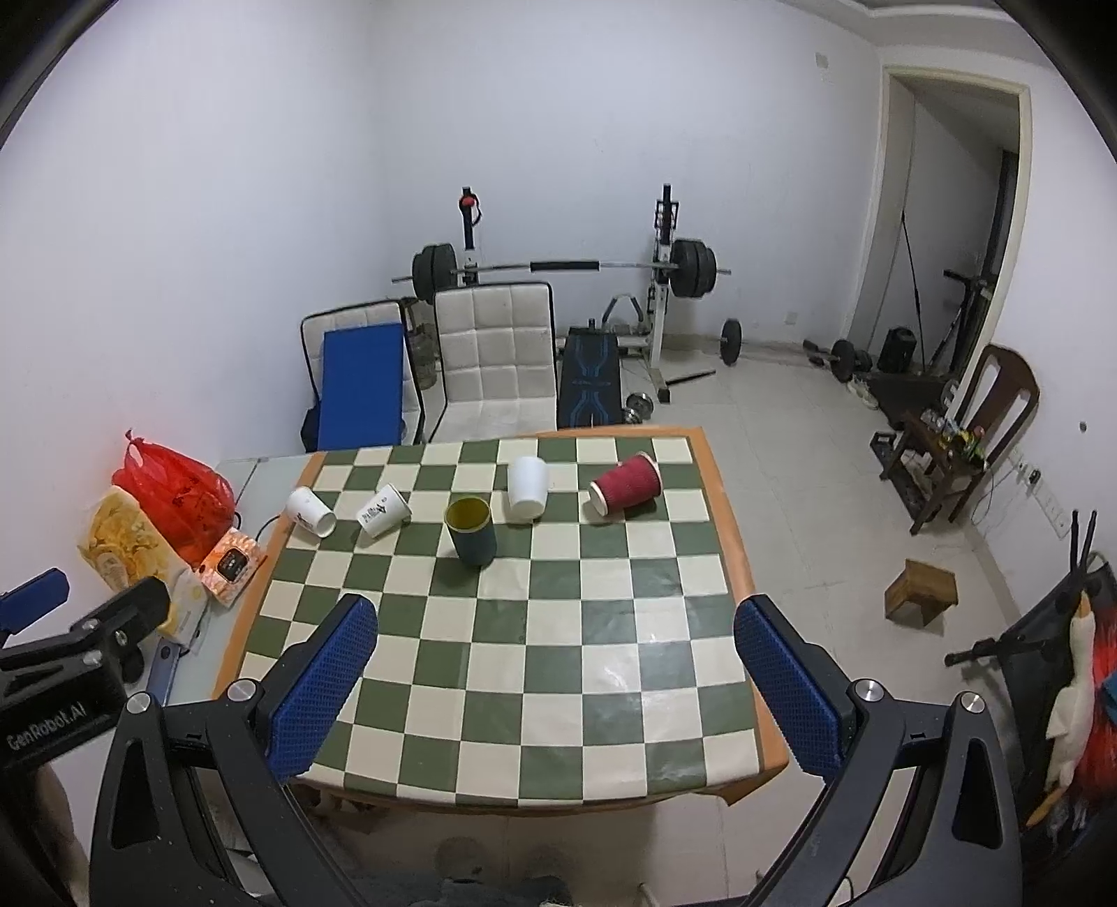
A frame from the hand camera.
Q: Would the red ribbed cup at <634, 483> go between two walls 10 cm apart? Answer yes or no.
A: Yes
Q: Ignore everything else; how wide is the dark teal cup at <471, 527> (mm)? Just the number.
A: 64
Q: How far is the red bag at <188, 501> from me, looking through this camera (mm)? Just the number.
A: 625
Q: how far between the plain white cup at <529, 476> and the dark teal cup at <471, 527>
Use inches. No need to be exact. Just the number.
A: 5
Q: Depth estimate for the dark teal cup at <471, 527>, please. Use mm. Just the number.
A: 669
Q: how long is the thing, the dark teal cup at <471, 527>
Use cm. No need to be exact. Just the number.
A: 11
